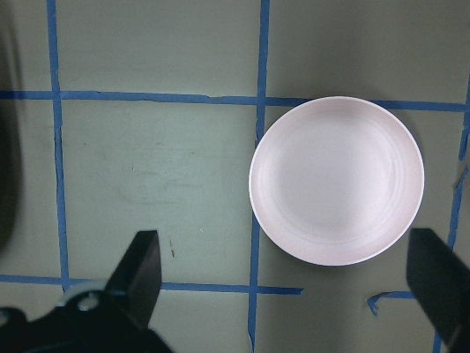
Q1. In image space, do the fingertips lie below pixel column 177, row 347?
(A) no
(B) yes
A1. (A)

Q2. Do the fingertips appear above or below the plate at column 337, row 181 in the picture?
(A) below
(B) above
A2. (A)

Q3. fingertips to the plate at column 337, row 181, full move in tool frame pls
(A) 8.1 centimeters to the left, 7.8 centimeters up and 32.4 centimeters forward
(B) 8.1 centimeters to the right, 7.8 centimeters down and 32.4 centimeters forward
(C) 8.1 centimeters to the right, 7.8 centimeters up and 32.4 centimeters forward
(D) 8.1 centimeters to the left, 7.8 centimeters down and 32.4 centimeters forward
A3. (B)

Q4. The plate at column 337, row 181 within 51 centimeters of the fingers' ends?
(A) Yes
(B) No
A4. (A)

